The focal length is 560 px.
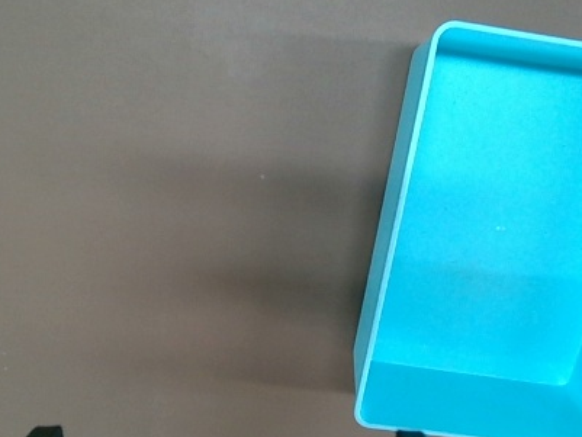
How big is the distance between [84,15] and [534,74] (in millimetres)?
386

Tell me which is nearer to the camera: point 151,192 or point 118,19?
point 118,19

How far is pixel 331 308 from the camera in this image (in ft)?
1.784

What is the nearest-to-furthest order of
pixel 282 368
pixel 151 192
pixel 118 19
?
pixel 118 19 < pixel 151 192 < pixel 282 368

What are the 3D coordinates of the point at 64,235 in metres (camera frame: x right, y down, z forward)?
(-0.215, 0.017, 0.524)

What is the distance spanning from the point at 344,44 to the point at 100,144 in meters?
0.232

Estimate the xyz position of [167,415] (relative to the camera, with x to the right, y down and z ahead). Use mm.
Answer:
(-129, 206, 573)

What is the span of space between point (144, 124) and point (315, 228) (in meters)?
0.181

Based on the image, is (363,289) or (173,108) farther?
(363,289)

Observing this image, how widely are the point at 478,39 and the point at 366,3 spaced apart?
10.3 centimetres

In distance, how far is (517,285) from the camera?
53.7cm

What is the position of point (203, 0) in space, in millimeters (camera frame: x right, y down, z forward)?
(-73, -182, 474)

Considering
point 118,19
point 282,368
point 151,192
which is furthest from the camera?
point 282,368

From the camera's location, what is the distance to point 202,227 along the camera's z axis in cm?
52.3

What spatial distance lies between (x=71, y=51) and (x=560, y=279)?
19.33 inches

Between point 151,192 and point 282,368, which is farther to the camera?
point 282,368

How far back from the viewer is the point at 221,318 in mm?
546

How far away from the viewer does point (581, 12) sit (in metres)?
0.478

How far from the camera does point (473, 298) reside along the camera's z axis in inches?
21.27

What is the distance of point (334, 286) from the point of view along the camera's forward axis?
0.538 meters

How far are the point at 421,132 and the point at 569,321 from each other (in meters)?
0.238

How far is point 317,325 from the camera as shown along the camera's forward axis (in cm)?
54.8

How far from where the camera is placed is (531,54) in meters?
0.443
